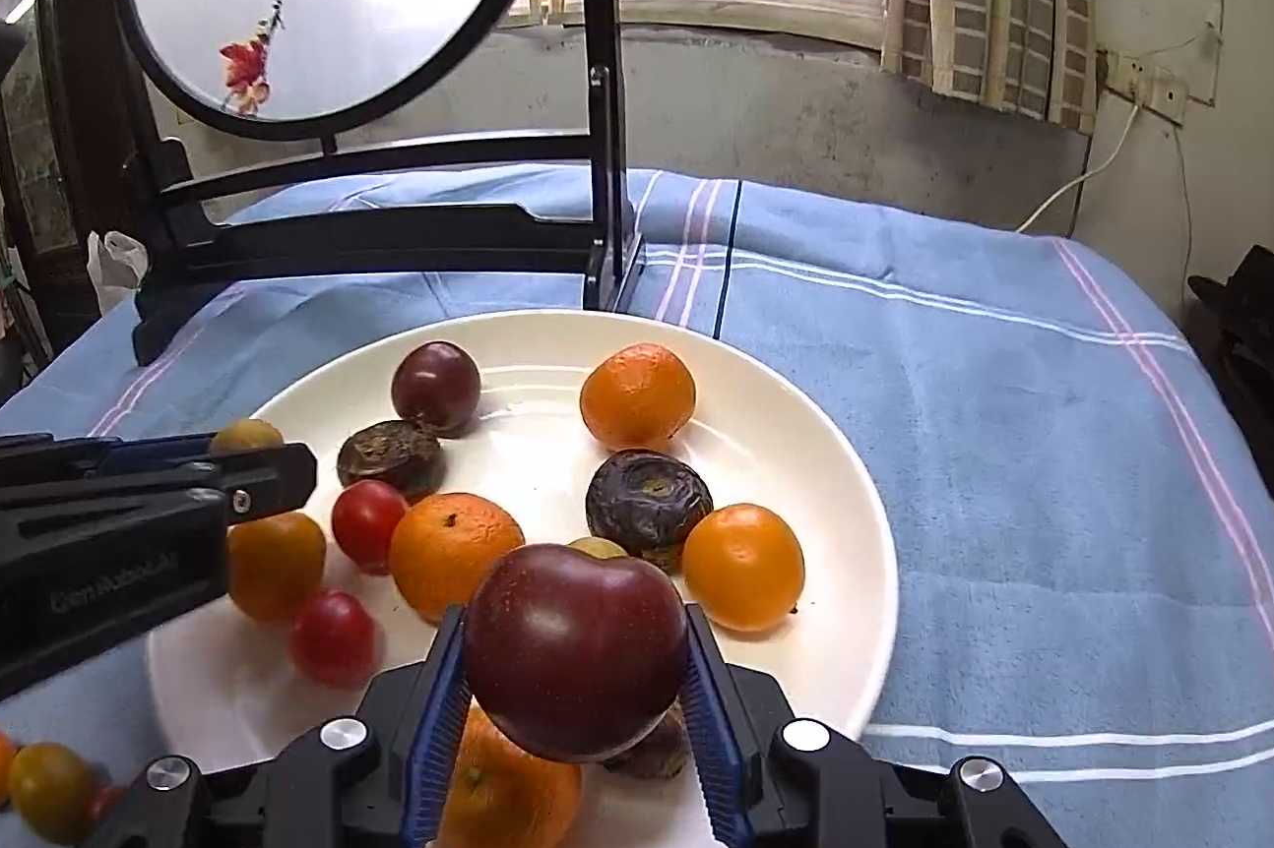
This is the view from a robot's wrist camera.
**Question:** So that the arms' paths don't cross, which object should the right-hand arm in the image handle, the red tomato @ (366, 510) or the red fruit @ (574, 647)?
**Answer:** the red fruit

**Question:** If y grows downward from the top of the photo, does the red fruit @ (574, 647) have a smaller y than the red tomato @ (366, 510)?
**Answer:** no

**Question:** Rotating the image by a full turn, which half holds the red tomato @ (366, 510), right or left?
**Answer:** left

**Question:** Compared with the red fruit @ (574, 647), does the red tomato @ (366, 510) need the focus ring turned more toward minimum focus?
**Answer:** no

